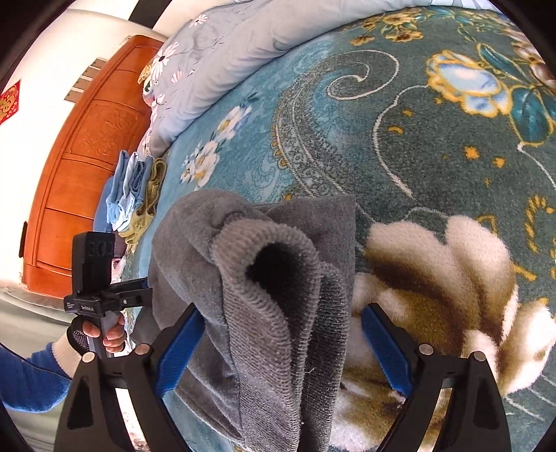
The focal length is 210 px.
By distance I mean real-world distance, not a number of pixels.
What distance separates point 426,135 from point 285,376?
0.151 meters

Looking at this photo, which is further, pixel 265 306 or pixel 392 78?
pixel 392 78

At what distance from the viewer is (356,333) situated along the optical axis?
10.9 cm

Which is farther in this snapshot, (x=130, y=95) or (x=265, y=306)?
(x=130, y=95)

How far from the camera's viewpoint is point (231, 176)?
24.5 centimetres

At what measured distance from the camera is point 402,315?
3.74 inches

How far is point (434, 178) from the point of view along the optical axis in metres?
0.095

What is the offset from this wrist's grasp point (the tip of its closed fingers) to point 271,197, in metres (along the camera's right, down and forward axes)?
(-0.010, -0.078, 0.056)

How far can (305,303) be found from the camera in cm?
6.6

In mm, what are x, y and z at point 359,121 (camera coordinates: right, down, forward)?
(60, -95, 137)

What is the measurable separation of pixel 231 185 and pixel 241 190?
0.089 ft

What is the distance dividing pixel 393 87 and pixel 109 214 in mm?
701

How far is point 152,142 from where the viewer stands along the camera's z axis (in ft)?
1.825

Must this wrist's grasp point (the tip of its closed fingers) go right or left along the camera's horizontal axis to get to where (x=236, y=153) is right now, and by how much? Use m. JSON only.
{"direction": "left", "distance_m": 0.060}

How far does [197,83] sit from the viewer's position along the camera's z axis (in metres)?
0.367

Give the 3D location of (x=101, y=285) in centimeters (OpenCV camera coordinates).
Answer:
(-26.0, 5.9, 22.3)

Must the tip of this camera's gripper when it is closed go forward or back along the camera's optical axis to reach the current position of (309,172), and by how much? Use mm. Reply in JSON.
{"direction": "forward", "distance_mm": 32}

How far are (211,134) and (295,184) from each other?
0.893ft

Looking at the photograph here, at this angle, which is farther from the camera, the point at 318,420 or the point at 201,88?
the point at 201,88

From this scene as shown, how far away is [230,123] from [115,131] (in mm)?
1022

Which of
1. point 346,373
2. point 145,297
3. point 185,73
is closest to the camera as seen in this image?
point 346,373

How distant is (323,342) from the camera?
8.6 centimetres

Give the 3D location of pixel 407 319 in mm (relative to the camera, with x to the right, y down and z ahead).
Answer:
(65, 39, 92)

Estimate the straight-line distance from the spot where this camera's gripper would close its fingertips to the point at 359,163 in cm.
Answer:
10.6

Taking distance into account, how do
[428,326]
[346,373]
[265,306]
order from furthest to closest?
[346,373]
[428,326]
[265,306]

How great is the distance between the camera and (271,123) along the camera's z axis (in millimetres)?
214

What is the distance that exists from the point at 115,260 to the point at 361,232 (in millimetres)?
980
